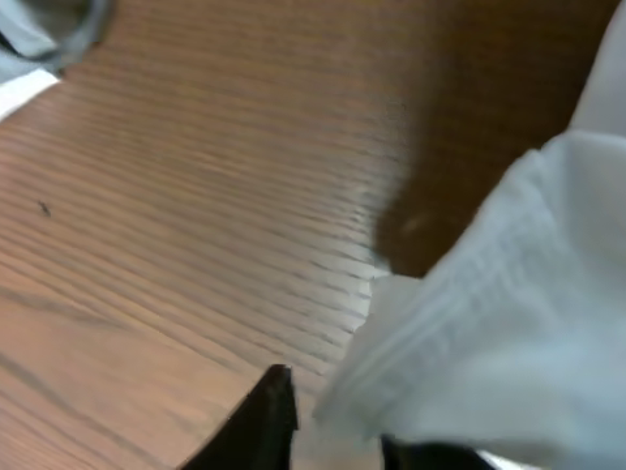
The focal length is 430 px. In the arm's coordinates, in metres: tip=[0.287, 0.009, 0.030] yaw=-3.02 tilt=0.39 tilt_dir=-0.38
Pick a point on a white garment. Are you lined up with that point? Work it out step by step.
White garment: at (557, 357)
Where the gripper would land: (376, 312)
Error right in the image ≈ 0.047 m
Error up in the image ≈ 0.005 m (measured parallel to the ground, though from here the point appears below the landing spot)
Image right, in the arm's axes = (cos(yaw), sin(yaw)) = (cos(-3.02), sin(-3.02)) = (-0.993, -0.121)
Image up, in the arm's axes = (-sin(yaw), cos(yaw)) = (0.121, -0.993)
Move = error right × image right + error up × image up = 0.047 × (-0.993, -0.121) + 0.005 × (0.121, -0.993) = (-0.046, -0.011) m
New position = tip + move = (0.287, 0.009) + (-0.046, -0.011) = (0.241, -0.002) m
Length of the move = √((-0.046)² + (-0.011)²) = 0.047 m
Lined up (within 0.02 m)? 0.047 ≥ 0.02, so no
